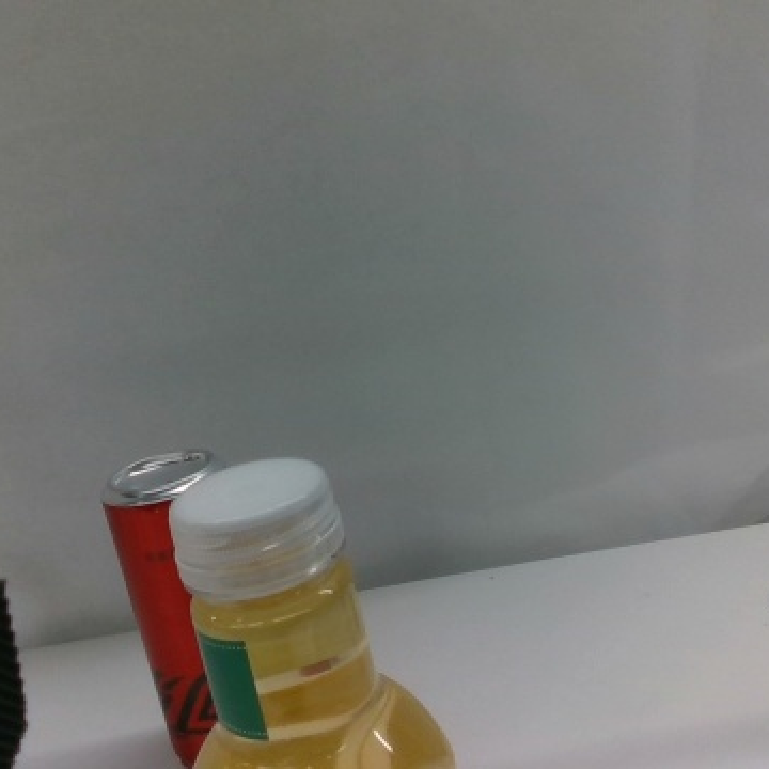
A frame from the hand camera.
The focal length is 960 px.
Which lateral direction decreases the gripper's distance from the can seen at (159,577)?
left

Compared with the gripper, is the yellow bottle seen at (291,631) farther left? Reply YES or NO.
YES.

To reach the yellow bottle seen at (291,631), which is stationary, would the can seen at (159,577) move closer to the camera or farther from the camera?
closer

